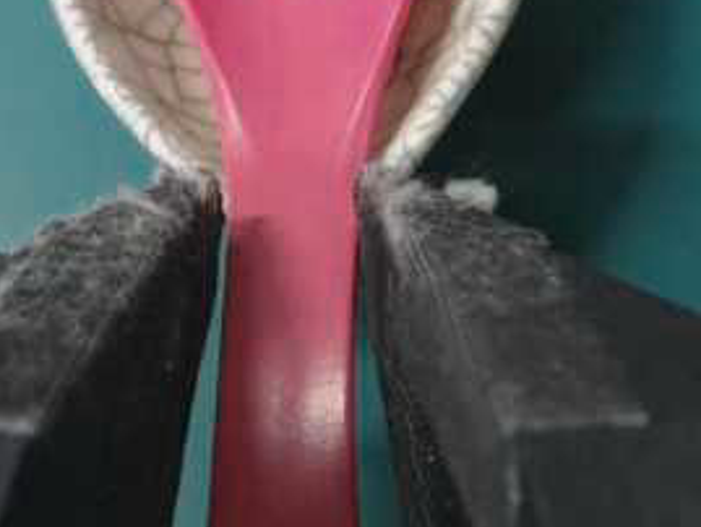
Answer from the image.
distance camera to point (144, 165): 21.9 centimetres
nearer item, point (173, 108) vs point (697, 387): point (697, 387)
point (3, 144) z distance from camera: 22.2 centimetres
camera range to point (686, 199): 20.9 centimetres
